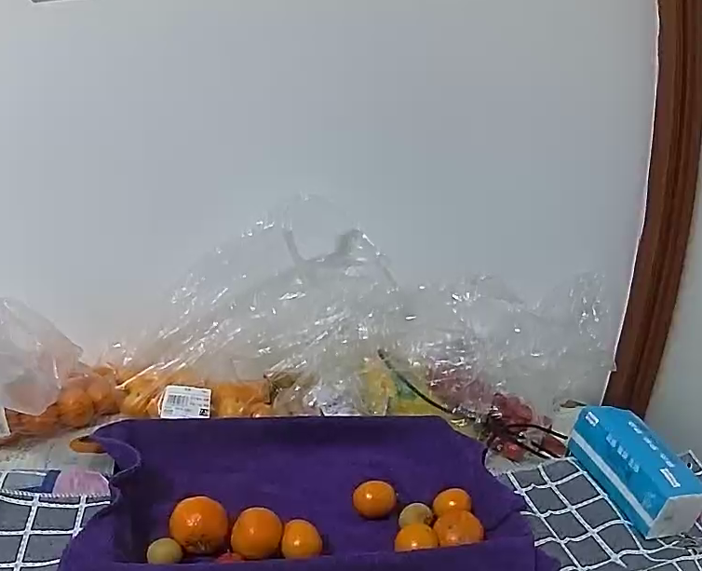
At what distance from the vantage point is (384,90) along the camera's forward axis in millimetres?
651

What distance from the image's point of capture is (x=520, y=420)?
627 mm

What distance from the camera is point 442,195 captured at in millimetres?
699

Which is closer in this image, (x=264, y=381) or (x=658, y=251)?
(x=264, y=381)

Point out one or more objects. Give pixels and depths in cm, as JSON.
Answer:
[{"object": "purple towel", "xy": [277, 459], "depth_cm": 52.2}, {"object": "small green fruit", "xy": [165, 550], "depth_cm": 35.4}, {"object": "blue tissue pack", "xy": [636, 469], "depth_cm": 49.9}]

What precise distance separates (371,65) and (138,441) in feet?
1.59

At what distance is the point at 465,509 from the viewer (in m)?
0.45

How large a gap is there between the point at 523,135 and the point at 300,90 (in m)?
0.29

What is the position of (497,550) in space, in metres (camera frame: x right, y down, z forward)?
(0.117, 0.193, 0.391)

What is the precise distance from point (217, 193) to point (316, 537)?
1.291 feet

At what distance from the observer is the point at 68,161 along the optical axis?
0.57 meters

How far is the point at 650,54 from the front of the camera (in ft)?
2.40

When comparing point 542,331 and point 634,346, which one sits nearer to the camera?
point 542,331

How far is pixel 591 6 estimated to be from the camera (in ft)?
2.27

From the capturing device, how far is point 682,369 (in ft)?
2.43

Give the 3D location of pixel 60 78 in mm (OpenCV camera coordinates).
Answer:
(-299, -248, 547)

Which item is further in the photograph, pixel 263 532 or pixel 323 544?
pixel 323 544

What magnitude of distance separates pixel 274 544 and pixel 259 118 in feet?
1.47
